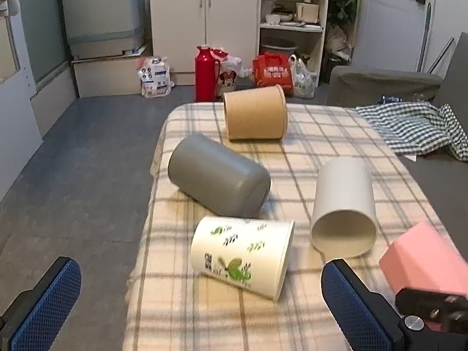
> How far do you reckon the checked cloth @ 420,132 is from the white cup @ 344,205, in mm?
Roughly 844mm.
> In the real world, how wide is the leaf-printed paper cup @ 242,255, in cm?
Roughly 5.9cm.
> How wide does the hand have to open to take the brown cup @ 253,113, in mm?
Roughly 92mm.
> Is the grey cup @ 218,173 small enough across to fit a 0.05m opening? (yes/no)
No.
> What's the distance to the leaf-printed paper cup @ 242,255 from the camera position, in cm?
Roughly 22.7cm.
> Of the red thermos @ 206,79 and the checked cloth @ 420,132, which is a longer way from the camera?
The red thermos.
